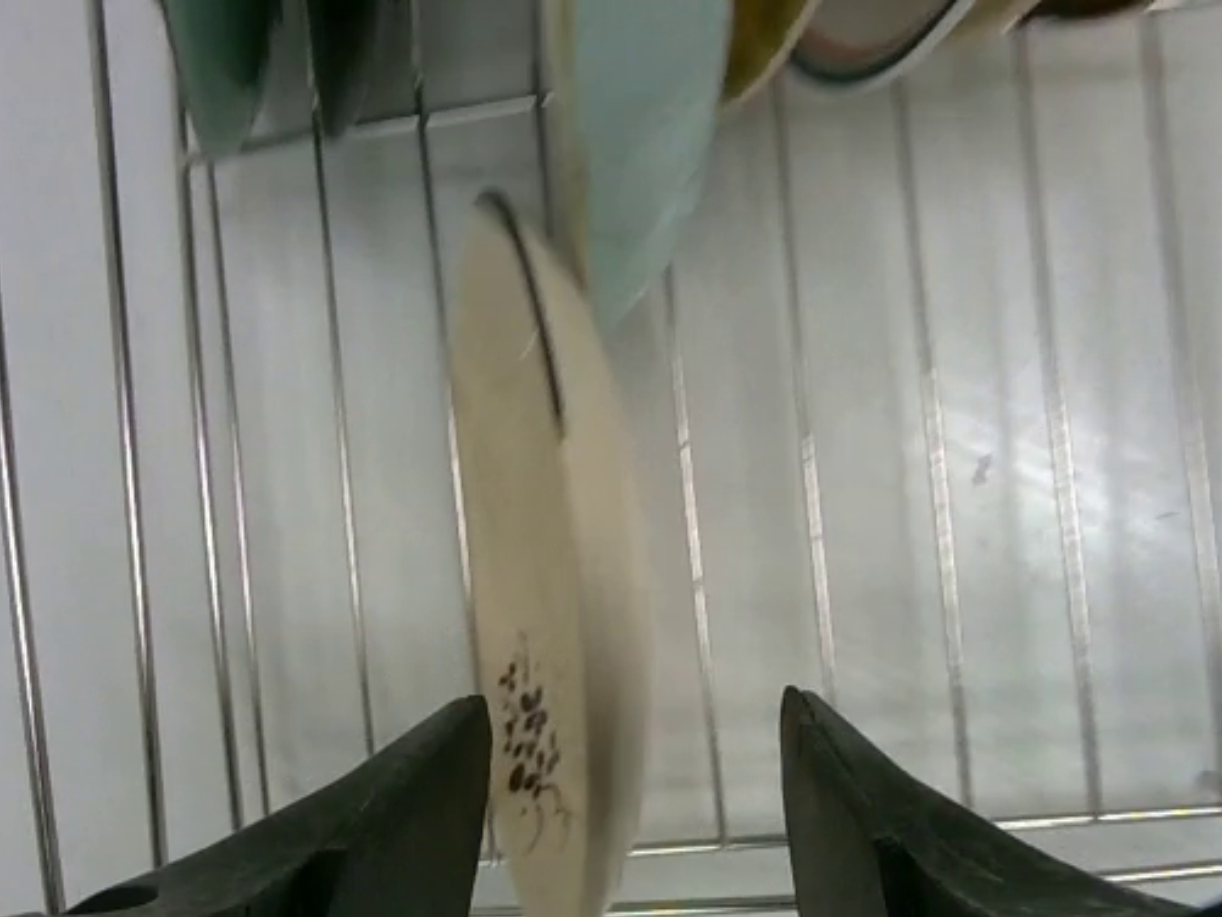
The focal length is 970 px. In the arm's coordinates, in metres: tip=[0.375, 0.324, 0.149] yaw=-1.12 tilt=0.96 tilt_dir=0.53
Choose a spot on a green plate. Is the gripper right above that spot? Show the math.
Green plate: at (335, 35)
Where the gripper would land: (698, 698)
Error right in the picture ~ -0.089 m
Error up in the picture ~ 0.173 m
Picture right, in the arm's axes = (cos(yaw), sin(yaw)) = (cos(-1.12), sin(-1.12)) = (0.436, -0.900)
Picture up, in the arm's axes = (-sin(yaw), cos(yaw)) = (0.900, 0.436)
Move = error right * picture right + error up * picture up = -0.089 * (0.436, -0.900) + 0.173 * (0.900, 0.436) = (0.117, 0.156) m
Target = tip + move = (0.375, 0.324) + (0.117, 0.156) = (0.492, 0.480) m
Length of the move = sqrt(0.117**2 + 0.156**2) = 0.195 m
Lined up (within 0.02 m)? 0.195 >= 0.02, so no
